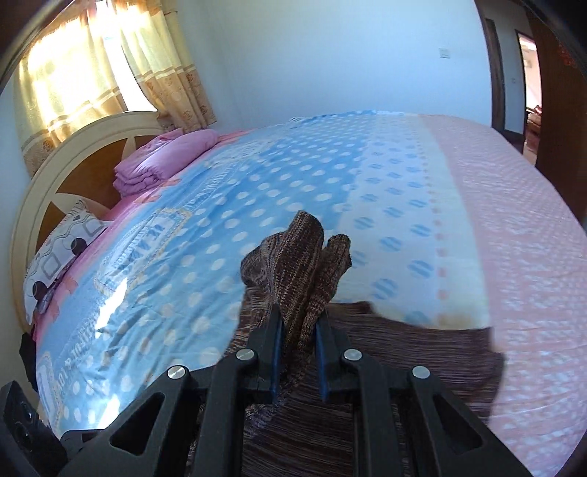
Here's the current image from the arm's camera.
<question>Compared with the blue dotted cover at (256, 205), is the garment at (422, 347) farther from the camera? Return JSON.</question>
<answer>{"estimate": false}</answer>
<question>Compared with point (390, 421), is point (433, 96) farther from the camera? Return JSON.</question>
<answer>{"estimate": true}</answer>
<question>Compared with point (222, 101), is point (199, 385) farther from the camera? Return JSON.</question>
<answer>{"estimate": false}</answer>
